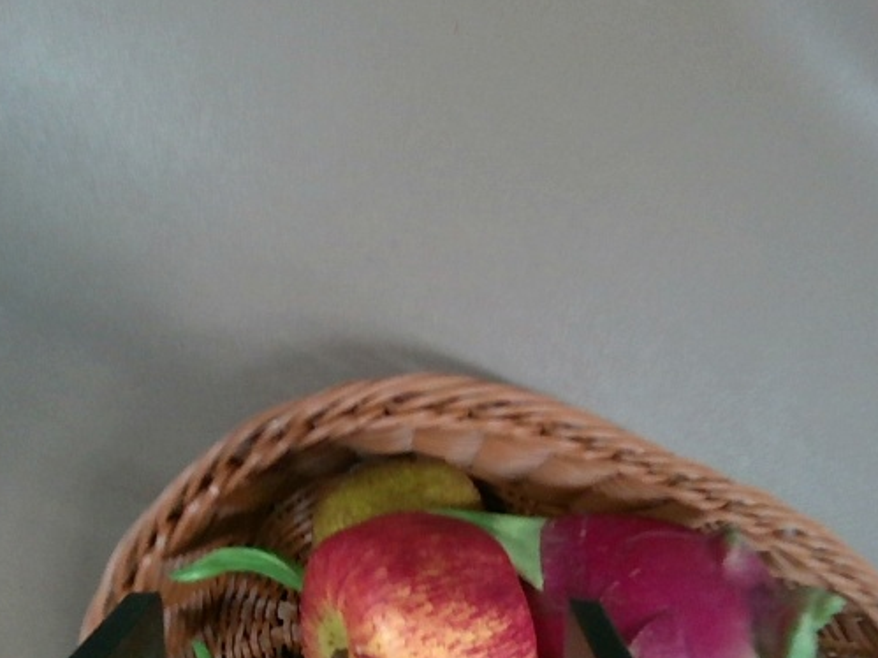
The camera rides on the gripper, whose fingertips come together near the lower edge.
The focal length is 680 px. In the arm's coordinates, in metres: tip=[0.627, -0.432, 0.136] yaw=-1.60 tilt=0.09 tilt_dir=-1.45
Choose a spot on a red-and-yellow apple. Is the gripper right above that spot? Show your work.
Red-and-yellow apple: pixel (421, 639)
Where the gripper would land: (364, 623)
Error right in the image ≈ 0.014 m
Error up in the image ≈ -0.004 m
Image right, in the arm's axes = (cos(yaw), sin(yaw)) = (cos(-1.60), sin(-1.60)) = (-0.029, -1.000)
Image up, in the arm's axes = (-sin(yaw), cos(yaw)) = (1.000, -0.029)
Move = error right × image right + error up × image up = 0.014 × (-0.029, -1.000) + (-0.004) × (1.000, -0.029) = (-0.004, -0.014) m
New position = tip + move = (0.627, -0.432) + (-0.004, -0.014) = (0.623, -0.446) m
Distance to move = √((-0.004)² + (-0.014)²) = 0.015 m
Lined up (within 0.02 m)? 0.015 < 0.02, so yes
